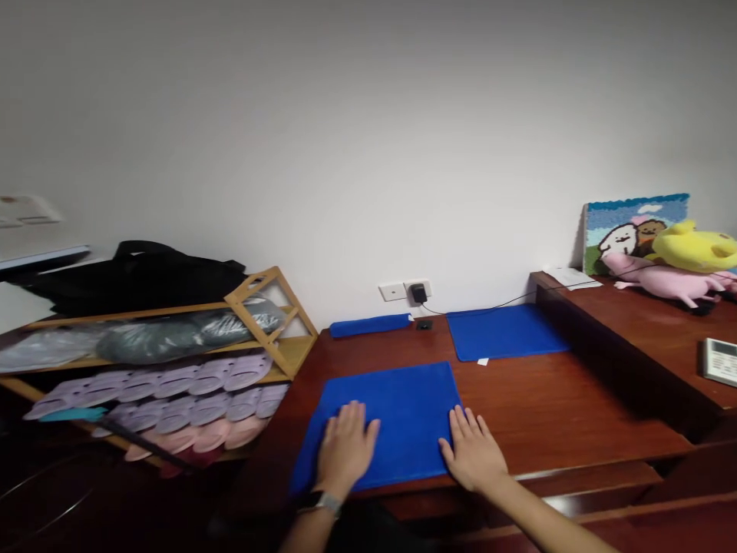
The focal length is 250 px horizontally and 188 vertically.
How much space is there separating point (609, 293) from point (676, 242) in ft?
0.76

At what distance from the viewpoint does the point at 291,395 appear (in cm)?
73.7

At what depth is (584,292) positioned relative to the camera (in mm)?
593

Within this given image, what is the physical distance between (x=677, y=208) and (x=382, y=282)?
37.84 inches

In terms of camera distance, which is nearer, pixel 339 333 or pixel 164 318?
pixel 164 318

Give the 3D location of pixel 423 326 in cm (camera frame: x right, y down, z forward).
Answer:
(20.1, 24.0, 86.5)

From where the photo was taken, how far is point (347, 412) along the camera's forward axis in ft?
1.84

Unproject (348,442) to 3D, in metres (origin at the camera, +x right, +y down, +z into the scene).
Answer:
(-0.031, 0.415, 0.496)

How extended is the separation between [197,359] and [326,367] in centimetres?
44.8

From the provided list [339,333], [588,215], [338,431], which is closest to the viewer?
[338,431]

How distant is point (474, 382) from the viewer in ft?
1.92

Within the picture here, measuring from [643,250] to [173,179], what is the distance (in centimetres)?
187.1

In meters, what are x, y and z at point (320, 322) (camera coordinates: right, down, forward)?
(-0.166, 0.232, 1.013)

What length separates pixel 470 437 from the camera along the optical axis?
451 millimetres

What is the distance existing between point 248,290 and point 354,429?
47.7cm

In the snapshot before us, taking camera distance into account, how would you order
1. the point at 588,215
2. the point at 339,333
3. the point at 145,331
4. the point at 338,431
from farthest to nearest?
the point at 339,333
the point at 145,331
the point at 588,215
the point at 338,431

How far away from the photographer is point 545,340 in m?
0.63

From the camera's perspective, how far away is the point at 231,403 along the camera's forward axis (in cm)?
98.8

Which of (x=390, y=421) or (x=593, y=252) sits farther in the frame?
(x=593, y=252)

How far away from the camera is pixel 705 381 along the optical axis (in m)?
0.28

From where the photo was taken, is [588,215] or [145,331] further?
[145,331]

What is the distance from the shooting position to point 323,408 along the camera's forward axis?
0.63 meters

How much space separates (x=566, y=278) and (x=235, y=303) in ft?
3.02
